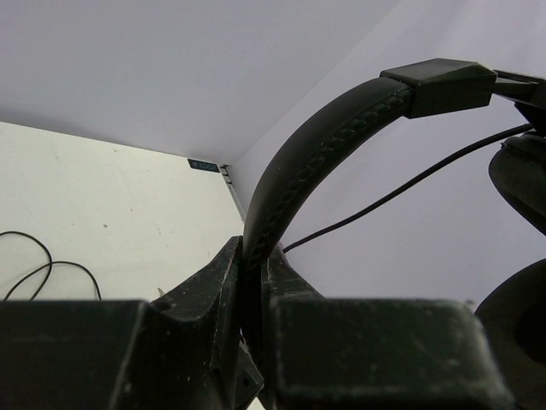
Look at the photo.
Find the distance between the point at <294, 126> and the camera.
91.9 cm

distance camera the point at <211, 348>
6.1 cm

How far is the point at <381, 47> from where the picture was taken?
77.7 cm

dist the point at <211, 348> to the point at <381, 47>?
86.7 cm

